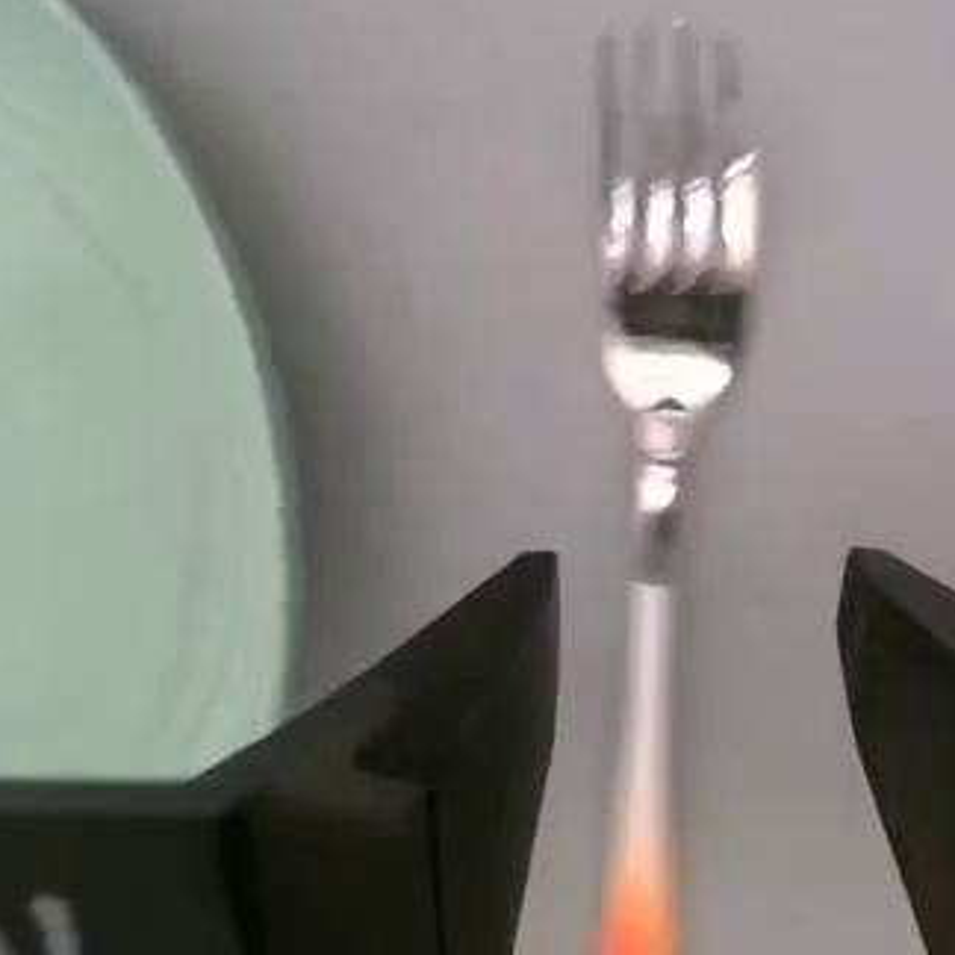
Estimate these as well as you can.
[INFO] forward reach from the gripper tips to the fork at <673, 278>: 7.2 cm.
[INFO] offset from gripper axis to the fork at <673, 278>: Left 0.0 cm; up 2.2 cm.
